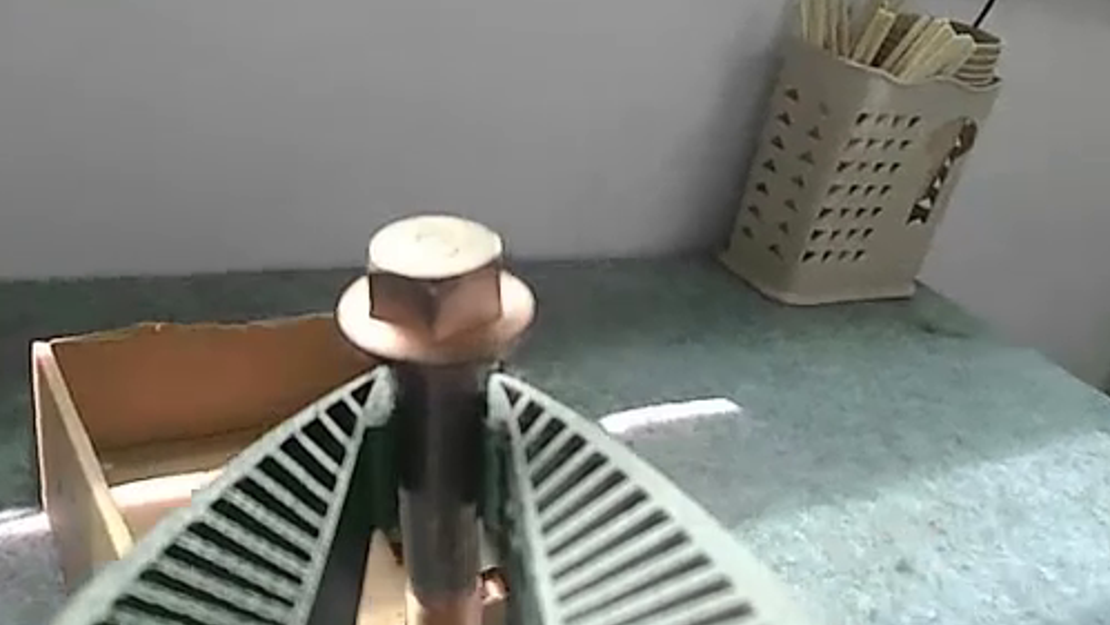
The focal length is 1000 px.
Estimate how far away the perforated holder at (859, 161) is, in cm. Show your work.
True size ≈ 15.3 cm
Edges: (822, 301), (889, 77)
Size in pixels = √((889 - 822)² + (301 - 77)²) = 234 px
Depth = focal length × true size / size in pixels = 1000 × 15.3 / 234 = 65.4 cm
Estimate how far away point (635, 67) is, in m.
0.60
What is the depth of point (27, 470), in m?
0.36
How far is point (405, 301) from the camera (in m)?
0.11
